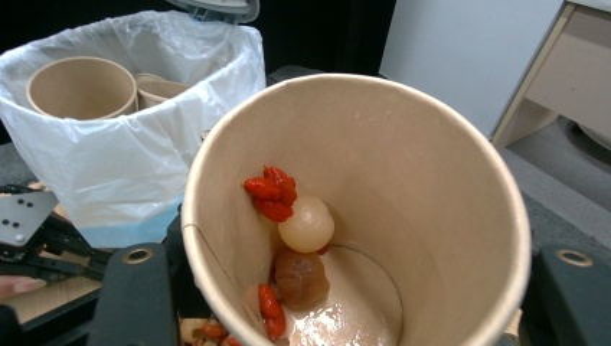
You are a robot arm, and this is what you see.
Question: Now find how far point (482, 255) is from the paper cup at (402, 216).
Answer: 0.053 m

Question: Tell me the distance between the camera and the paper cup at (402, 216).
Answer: 0.131 m

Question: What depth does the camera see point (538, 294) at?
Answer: 0.065 m

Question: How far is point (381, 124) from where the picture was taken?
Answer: 0.113 m

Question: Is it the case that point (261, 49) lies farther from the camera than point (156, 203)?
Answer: yes

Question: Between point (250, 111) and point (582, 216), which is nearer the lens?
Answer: point (250, 111)

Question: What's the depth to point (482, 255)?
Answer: 0.078 m

